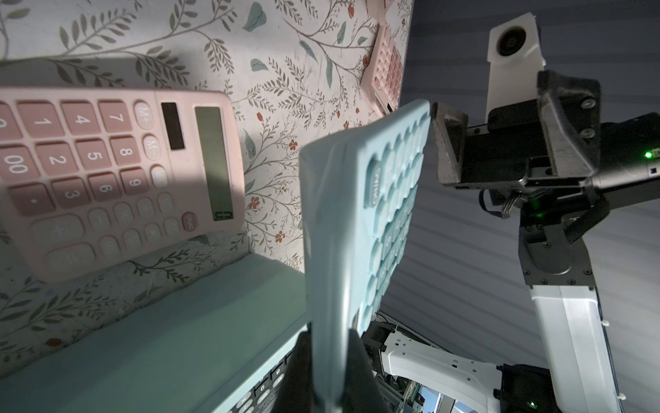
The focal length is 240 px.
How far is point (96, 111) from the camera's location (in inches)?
5.91

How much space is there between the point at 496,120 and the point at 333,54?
22.5cm

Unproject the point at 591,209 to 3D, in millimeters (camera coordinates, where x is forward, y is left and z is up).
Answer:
(236, -249, -3)

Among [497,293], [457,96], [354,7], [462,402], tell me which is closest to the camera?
[354,7]

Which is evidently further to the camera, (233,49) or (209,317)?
(233,49)

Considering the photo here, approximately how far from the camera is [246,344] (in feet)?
0.561

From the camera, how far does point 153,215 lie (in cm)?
19.0

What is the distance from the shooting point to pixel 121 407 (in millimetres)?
139

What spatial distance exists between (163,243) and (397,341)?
45.6 centimetres

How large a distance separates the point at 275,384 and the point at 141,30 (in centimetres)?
34.3

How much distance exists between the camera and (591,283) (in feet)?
0.823

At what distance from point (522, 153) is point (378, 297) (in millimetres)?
182

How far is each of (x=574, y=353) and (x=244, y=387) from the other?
36.1 cm

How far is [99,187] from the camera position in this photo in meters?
0.161

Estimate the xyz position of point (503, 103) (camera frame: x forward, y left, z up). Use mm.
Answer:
(224, -158, 89)

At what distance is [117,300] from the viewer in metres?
0.207

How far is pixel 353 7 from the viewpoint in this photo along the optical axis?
1.131ft

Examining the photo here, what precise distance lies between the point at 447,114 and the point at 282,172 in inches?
8.03

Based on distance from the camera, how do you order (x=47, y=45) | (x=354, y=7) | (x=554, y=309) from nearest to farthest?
(x=47, y=45) → (x=554, y=309) → (x=354, y=7)

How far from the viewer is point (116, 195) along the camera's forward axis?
16.9 cm

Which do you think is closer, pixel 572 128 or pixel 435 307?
pixel 572 128

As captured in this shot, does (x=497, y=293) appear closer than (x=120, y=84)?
No

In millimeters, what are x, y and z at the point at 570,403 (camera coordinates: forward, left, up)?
(300, -293, -225)
